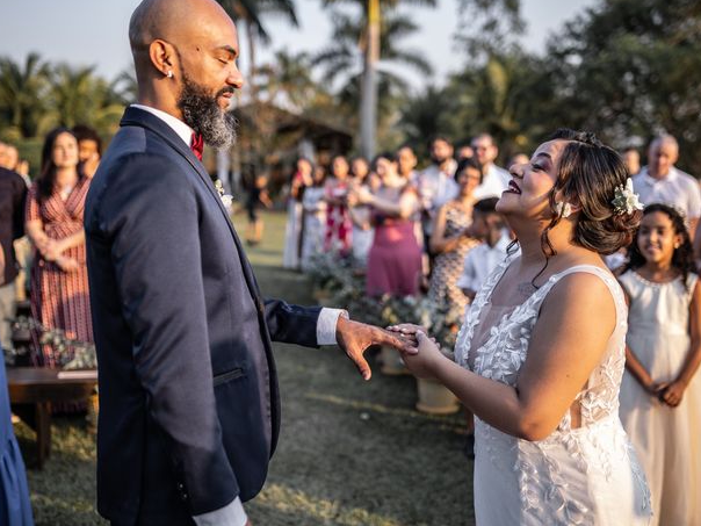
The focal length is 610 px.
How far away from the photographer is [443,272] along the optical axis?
6121 mm

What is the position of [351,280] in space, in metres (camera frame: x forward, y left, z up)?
(8.65, -0.01, -0.25)

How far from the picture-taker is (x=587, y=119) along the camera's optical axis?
27081 millimetres

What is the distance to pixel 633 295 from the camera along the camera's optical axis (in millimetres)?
3769

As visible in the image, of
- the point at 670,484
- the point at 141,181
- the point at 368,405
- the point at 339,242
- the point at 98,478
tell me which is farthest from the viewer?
the point at 339,242

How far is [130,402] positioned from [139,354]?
0.26 m

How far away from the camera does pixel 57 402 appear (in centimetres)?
494

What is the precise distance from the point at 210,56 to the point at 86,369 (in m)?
3.77

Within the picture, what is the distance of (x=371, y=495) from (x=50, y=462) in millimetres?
2476

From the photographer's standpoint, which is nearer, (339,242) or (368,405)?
(368,405)

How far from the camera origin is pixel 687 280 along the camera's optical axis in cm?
368

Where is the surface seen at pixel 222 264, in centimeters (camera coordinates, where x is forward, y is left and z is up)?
(171, 36, 0)

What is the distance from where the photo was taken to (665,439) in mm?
3710

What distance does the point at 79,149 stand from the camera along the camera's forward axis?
5689 mm

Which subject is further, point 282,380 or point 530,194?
point 282,380

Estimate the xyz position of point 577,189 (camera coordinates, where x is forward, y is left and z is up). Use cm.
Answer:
(204, -76, 24)

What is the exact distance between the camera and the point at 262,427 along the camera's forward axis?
6.12 feet

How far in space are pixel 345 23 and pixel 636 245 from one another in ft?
76.7

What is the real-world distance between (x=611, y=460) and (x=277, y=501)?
2696 millimetres

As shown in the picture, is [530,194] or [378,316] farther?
[378,316]

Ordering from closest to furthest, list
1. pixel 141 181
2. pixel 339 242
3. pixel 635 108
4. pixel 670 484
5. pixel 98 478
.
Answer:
pixel 141 181 < pixel 98 478 < pixel 670 484 < pixel 339 242 < pixel 635 108

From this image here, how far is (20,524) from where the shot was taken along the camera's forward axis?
10.0 ft

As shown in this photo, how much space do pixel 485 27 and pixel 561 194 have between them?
3882 cm
